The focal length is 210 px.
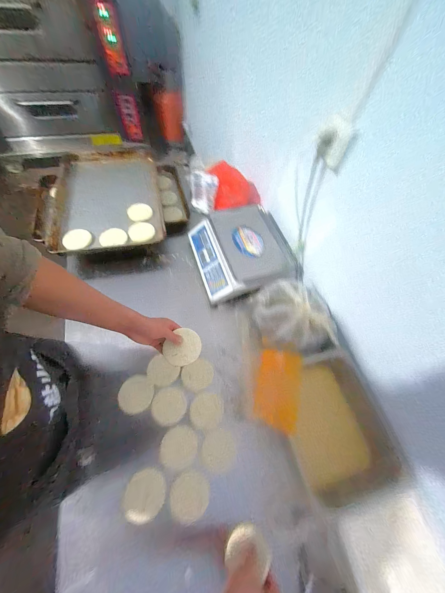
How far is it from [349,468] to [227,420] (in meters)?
0.325

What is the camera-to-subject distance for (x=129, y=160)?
1.064 meters

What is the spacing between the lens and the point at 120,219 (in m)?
1.315

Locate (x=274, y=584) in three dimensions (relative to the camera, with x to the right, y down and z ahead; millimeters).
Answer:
(106, 584, 430)

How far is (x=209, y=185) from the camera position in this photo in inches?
35.70

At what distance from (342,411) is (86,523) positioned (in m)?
0.690

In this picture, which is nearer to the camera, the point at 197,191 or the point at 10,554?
the point at 10,554

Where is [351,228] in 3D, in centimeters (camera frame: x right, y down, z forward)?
(37.4, -19.8, 61.5)

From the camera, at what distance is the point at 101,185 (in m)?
1.159

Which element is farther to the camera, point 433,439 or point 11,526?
point 433,439

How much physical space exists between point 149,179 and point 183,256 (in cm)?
57.6

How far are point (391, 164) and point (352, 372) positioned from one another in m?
0.540

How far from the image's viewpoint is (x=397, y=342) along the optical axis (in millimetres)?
583

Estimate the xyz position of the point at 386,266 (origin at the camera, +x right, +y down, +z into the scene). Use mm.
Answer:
(462, -85, 597)

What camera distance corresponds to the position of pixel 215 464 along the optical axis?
53.5 centimetres

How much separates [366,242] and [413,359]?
1.098 ft

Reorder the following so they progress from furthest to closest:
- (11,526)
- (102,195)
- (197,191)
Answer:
1. (102,195)
2. (197,191)
3. (11,526)

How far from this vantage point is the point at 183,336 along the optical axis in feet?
1.769

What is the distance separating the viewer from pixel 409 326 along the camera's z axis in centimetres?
56.9

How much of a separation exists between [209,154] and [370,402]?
1.157m

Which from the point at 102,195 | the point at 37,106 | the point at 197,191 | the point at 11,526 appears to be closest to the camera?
the point at 11,526

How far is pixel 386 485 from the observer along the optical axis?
506mm

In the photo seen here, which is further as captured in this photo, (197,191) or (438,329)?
(197,191)
